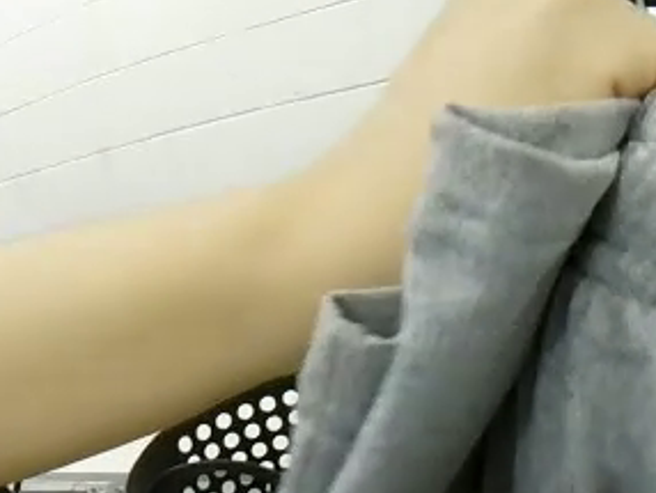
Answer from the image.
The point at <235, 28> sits 1.978 meters from the camera.
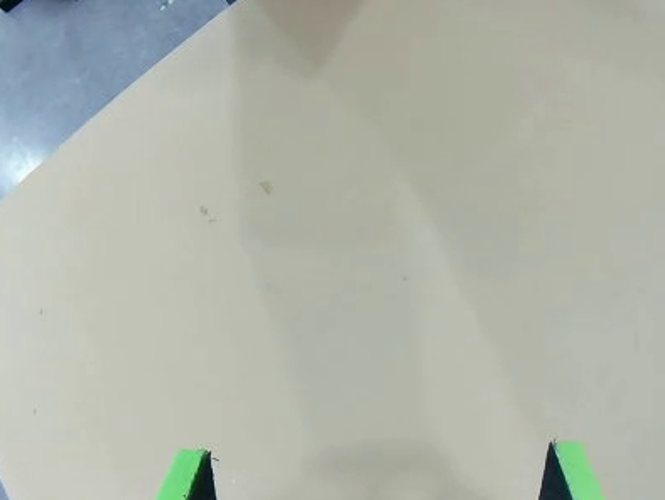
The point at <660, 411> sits 0.384 meters from the camera.
